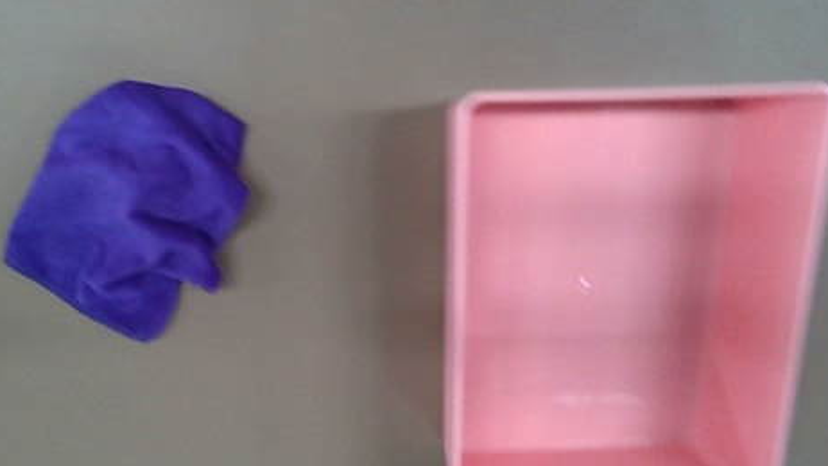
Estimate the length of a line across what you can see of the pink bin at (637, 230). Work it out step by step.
Physical size ≈ 24.9 cm
Edges: (447, 310), (807, 310)
Apparent size = 807 - 447 = 360 px
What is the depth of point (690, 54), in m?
0.520
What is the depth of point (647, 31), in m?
0.515
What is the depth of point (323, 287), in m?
0.566
